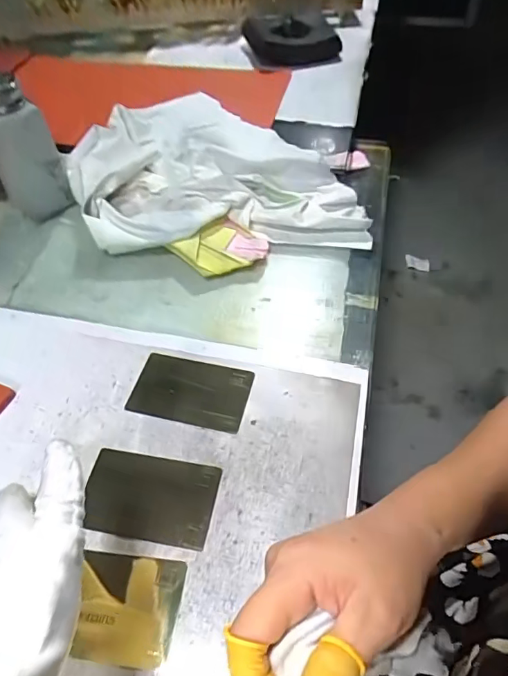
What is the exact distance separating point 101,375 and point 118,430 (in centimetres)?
5.3

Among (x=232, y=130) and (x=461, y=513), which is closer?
(x=461, y=513)

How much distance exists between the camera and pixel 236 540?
0.289 metres

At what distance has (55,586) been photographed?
0.178 meters

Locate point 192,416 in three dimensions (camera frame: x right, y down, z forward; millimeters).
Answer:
(-44, 56, 344)

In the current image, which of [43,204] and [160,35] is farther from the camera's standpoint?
[160,35]

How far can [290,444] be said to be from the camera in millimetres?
326

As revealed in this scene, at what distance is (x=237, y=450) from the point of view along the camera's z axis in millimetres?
326

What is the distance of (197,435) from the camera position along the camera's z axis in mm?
335

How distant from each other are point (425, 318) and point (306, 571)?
1.367m

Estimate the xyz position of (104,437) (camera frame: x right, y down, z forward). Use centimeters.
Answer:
(-10.4, 6.9, 33.6)

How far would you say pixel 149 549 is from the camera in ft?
0.940

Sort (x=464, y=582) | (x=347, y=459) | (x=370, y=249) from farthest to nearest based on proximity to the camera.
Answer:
(x=370, y=249) → (x=464, y=582) → (x=347, y=459)

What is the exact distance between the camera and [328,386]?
355 mm

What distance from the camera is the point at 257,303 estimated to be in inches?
16.59

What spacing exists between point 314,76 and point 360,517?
59.9 centimetres

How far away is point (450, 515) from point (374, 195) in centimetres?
36.8

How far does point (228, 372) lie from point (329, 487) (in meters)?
0.115

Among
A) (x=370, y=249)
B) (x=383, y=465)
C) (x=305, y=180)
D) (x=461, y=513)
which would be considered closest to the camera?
(x=461, y=513)

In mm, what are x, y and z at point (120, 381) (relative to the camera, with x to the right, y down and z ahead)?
(-102, 33, 367)

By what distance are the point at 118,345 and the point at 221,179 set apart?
21.1 centimetres

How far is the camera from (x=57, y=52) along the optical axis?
0.732 metres

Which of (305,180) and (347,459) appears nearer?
(347,459)
